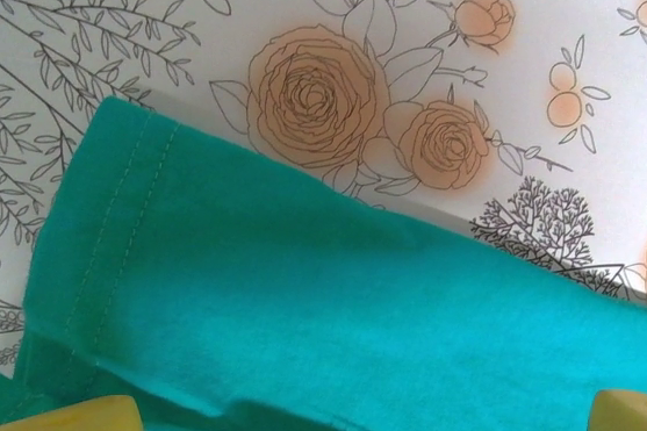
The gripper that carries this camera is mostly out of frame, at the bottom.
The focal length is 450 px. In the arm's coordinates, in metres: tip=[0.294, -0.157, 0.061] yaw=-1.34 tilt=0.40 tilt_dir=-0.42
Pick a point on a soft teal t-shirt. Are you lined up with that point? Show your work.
Soft teal t-shirt: pixel (333, 360)
Where the gripper would land: (330, 348)
Offset right in the picture ≈ 0.001 m
Offset up in the picture ≈ -0.004 m
Picture right, in the arm's axes = (cos(yaw), sin(yaw)) = (cos(-1.34), sin(-1.34)) = (0.229, -0.973)
Picture up, in the arm's axes = (-sin(yaw), cos(yaw)) = (0.973, 0.229)
Move = offset right × picture right + offset up × picture up = 0.001 × (0.229, -0.973) + (-0.004) × (0.973, 0.229) = (-0.004, -0.002) m
Target = tip + move = (0.294, -0.157) + (-0.004, -0.002) = (0.290, -0.159) m
Length of the move = √((-0.004)² + (-0.002)²) = 0.004 m
Lined up (within 0.02 m)? 0.004 < 0.02, so yes
